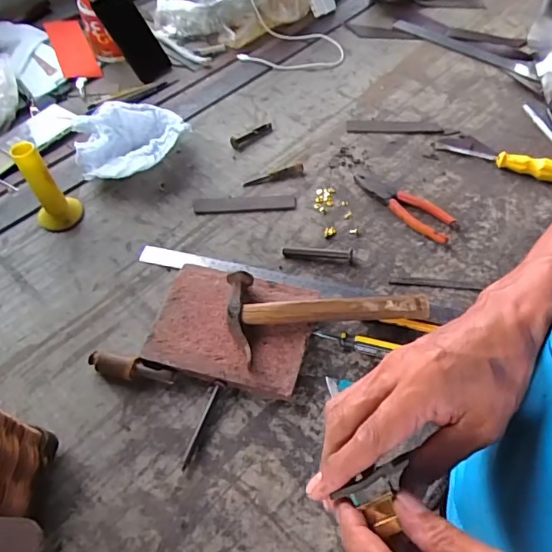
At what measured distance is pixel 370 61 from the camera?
3.037ft

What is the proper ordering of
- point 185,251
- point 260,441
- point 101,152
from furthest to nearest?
point 101,152 → point 185,251 → point 260,441

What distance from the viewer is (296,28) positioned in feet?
3.28

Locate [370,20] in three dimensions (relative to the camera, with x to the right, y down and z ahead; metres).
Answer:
(0.203, -0.552, 1.024)

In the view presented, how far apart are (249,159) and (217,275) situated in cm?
24.7

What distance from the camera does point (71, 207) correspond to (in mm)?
720

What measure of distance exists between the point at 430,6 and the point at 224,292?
0.86 m

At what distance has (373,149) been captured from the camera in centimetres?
78.3

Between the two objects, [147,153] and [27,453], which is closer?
[27,453]

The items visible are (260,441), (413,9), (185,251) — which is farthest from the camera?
(413,9)

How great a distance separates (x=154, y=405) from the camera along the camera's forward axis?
548 mm

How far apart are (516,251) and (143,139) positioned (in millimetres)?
595

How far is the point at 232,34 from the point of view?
0.98m

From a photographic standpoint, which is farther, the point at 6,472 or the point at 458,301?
the point at 458,301

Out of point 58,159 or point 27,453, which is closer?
point 27,453

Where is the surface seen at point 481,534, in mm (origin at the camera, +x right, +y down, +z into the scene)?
(130, 163, 305)

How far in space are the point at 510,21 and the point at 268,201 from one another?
2.393 ft

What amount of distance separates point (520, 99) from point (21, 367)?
886 mm

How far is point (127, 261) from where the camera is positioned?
0.67 meters

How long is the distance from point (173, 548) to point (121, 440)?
0.12 metres

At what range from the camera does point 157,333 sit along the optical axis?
0.58 m

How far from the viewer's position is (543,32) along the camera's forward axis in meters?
0.93

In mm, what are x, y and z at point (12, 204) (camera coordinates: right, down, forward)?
(-407, -112, 757)
